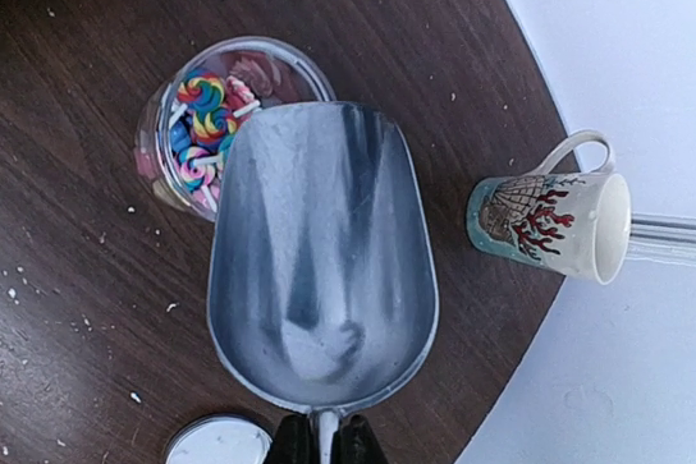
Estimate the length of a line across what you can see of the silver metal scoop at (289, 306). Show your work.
True size: about 5.7 cm
Edge pixels: (209, 306), (438, 306)
Size in the image = 438 - 209 = 229 px
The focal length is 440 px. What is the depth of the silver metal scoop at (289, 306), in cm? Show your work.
Depth = focal length * true size / size in the image = 440 * 5.7 / 229 = 11.0 cm
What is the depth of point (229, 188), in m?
0.120
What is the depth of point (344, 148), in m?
0.127
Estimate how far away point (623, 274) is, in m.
0.534
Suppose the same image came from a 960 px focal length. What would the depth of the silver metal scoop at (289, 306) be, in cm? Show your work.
Depth = focal length * true size / size in the image = 960 * 5.7 / 229 = 23.9 cm
